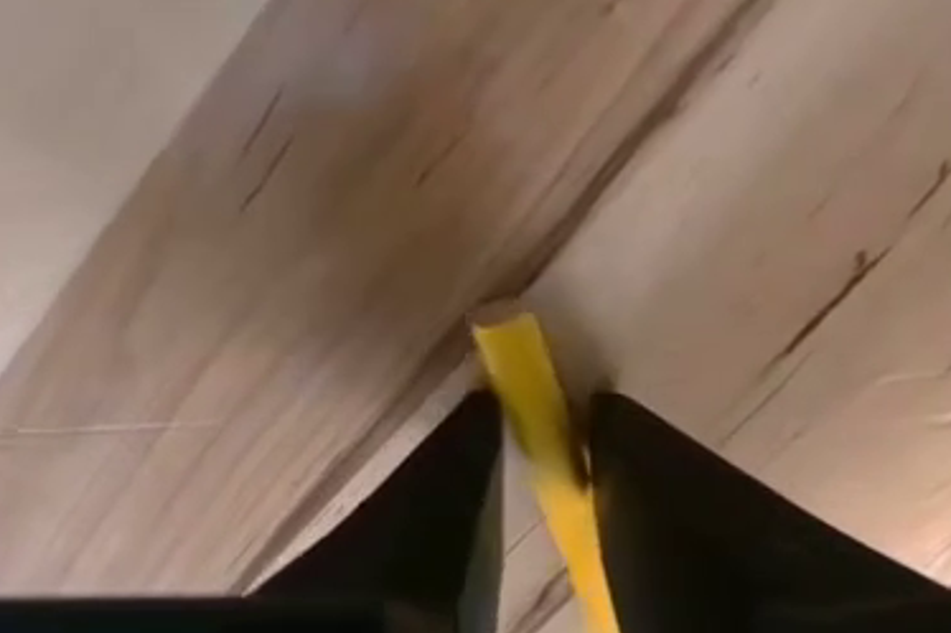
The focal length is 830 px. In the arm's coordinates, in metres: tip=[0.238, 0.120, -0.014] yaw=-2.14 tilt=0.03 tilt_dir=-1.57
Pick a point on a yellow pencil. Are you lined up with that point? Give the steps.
Yellow pencil: pixel (530, 397)
Where the gripper would land: (560, 422)
Offset right in the picture ≈ -0.004 m
Offset up in the picture ≈ 0.007 m
Picture right, in the arm's axes = (cos(yaw), sin(yaw)) = (cos(-2.14), sin(-2.14)) = (-0.539, -0.842)
Picture up, in the arm's axes = (-sin(yaw), cos(yaw)) = (0.842, -0.539)
Move = offset right · picture right + offset up · picture up = -0.004 · (-0.539, -0.842) + 0.007 · (0.842, -0.539) = (0.008, 0.000) m
Goal = tip + move = (0.238, 0.120) + (0.008, 0.000) = (0.246, 0.120) m
Length of the move = √(0.008² + 0.000²) = 0.008 m
Lined up (within 0.02 m)? 0.008 < 0.02, so yes
